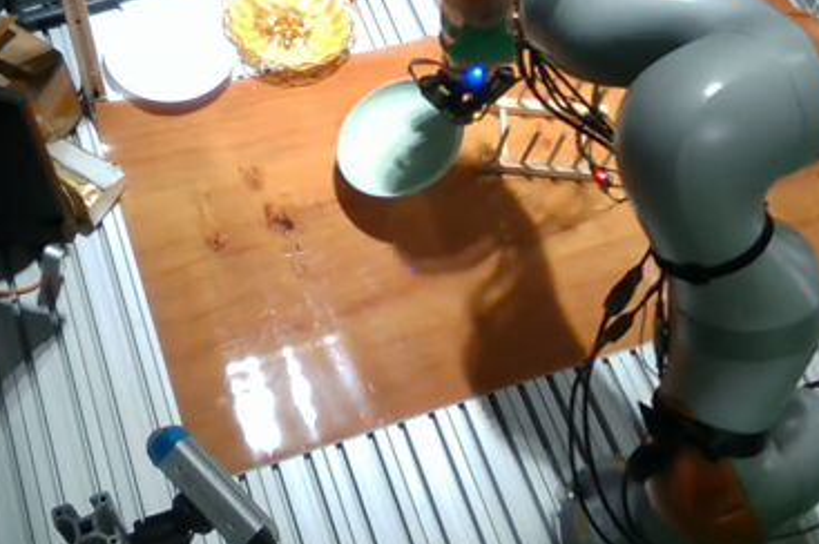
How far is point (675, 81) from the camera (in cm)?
79.9
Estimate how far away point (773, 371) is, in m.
0.89
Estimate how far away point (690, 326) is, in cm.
91.4
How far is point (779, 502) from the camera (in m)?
0.94
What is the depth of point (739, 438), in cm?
91.5
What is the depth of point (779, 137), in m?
0.79
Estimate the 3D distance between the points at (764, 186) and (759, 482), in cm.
29.6
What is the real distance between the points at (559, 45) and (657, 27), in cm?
9.3
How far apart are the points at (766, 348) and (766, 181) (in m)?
0.16
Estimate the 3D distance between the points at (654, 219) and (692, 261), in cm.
5.2
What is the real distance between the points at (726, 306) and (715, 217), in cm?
10.3
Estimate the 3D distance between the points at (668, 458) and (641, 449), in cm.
4.0
